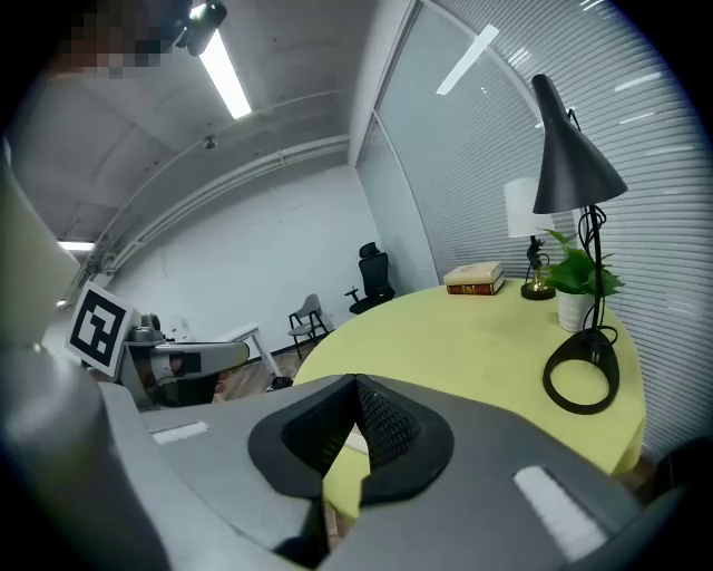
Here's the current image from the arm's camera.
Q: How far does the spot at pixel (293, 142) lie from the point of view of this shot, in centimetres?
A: 209 centimetres.
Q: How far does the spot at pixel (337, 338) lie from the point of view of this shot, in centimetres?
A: 71 centimetres.
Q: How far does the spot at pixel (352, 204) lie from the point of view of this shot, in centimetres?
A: 252 centimetres.
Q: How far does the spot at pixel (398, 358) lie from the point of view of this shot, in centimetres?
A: 43 centimetres.
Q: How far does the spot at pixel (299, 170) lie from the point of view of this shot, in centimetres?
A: 240 centimetres.
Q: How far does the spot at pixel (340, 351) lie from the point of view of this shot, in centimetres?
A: 58 centimetres.
